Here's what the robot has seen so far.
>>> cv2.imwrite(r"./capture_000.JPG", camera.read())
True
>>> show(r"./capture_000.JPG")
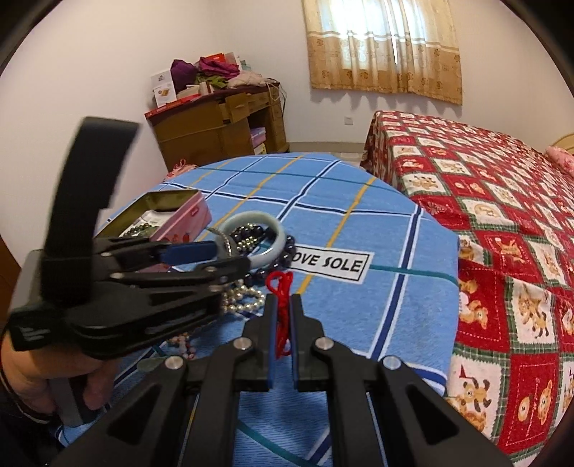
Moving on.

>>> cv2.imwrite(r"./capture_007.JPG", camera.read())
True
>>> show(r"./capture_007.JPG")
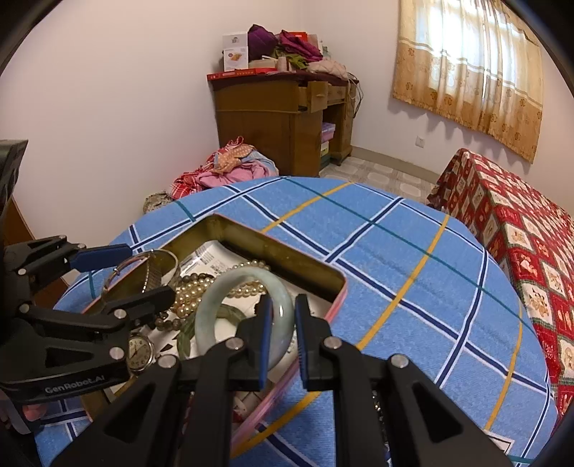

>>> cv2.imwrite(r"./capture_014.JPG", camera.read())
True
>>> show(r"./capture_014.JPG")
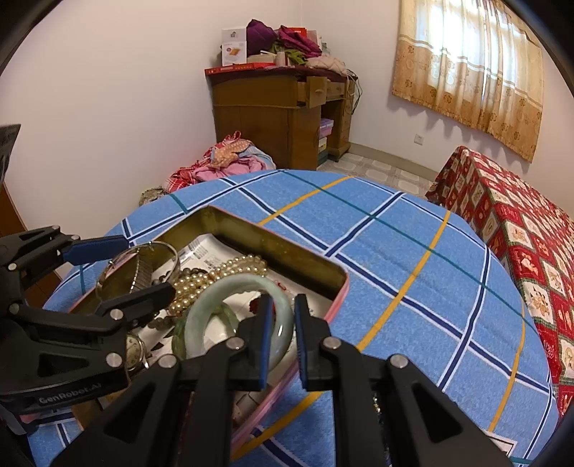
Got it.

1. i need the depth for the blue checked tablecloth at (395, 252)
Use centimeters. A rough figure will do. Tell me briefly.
20 centimetres from the camera.
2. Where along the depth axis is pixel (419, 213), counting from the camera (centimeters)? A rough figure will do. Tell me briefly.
Around 25 centimetres.
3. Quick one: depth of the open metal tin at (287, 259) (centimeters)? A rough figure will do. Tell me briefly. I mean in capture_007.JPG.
I'd estimate 19 centimetres.
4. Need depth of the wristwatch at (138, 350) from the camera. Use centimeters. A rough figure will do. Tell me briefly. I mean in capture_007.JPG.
About 14 centimetres.
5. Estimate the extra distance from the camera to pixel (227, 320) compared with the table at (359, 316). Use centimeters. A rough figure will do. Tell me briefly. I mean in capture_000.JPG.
I'd say 3 centimetres.
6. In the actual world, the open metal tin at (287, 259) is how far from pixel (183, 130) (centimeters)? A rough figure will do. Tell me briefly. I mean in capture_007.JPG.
Estimated: 119 centimetres.
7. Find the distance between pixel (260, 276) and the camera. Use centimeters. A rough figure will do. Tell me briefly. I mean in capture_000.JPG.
It's roughly 20 centimetres from the lens.
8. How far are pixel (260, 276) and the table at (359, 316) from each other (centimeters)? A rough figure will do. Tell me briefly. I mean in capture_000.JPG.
Roughly 9 centimetres in a straight line.
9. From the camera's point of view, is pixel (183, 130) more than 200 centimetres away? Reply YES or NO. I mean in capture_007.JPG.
NO
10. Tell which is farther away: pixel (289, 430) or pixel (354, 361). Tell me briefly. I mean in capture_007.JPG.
Pixel (289, 430) is more distant.
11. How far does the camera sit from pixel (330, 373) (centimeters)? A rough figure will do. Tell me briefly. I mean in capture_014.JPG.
Roughly 7 centimetres from the viewpoint.
